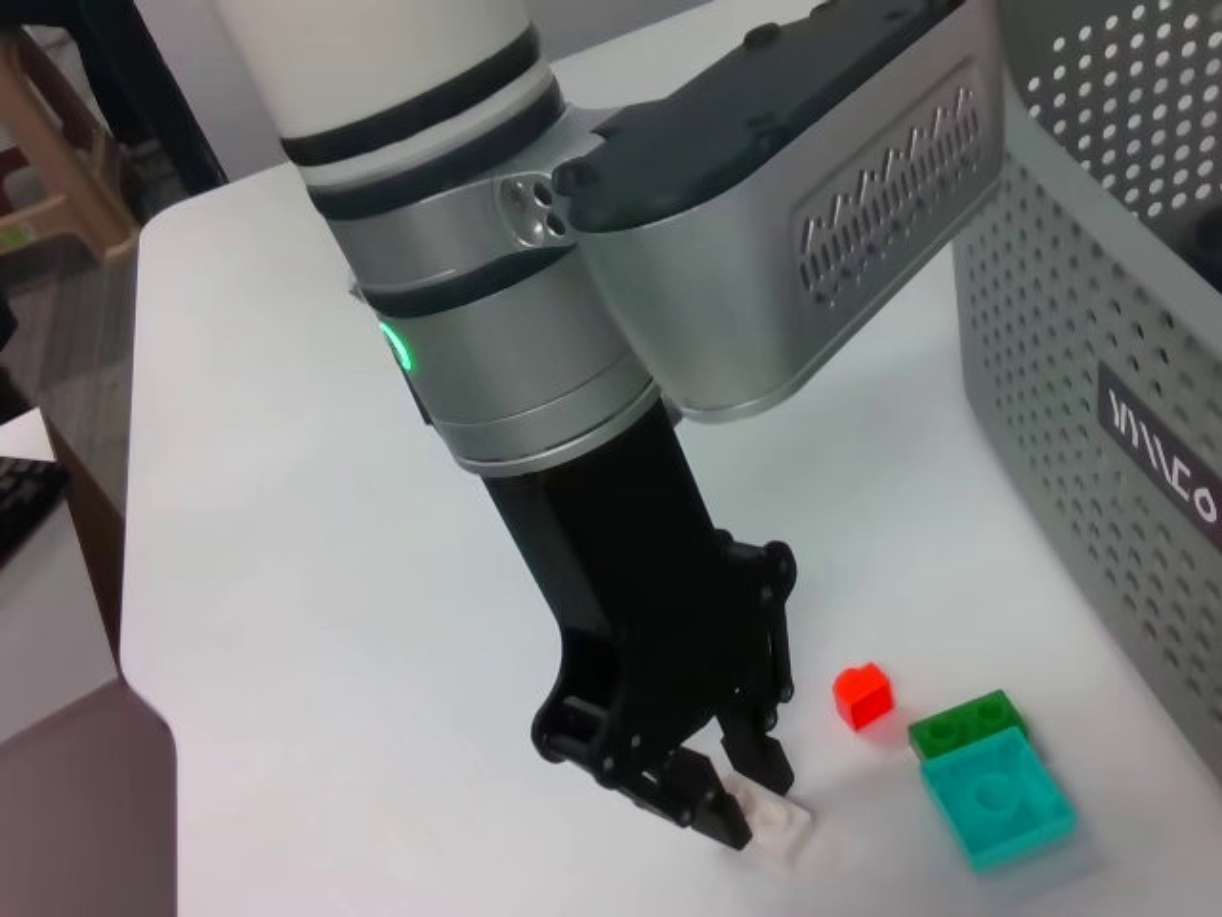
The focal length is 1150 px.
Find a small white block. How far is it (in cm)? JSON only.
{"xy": [778, 826], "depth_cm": 35.3}
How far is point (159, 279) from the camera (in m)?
0.708
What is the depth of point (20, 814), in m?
0.791
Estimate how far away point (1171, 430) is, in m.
0.273
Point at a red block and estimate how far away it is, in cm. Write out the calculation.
Pixel: (863, 688)
Opposite edges: (847, 669), (877, 718)
Apparent size = sqrt((877 - 847)^2 + (718 - 669)^2) = 57 px
True size: about 1.8 cm
Distance from the camera = focal length * true size / apparent size = 1150 * 1.8 / 57 = 36.3 cm
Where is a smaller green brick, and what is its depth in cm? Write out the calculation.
Pixel: (982, 717)
Opposite edges: (909, 739), (1016, 711)
Apparent size = sqrt((1016 - 909)^2 + (739 - 711)^2) = 111 px
True size: about 3.3 cm
Distance from the camera = focal length * true size / apparent size = 1150 * 3.3 / 111 = 34.2 cm
